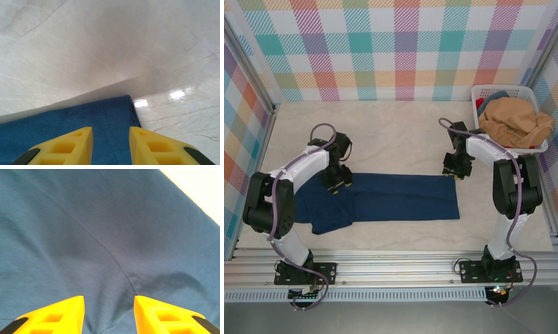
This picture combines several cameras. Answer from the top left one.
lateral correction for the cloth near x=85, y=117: Left.
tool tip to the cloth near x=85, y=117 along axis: 2.6 cm.
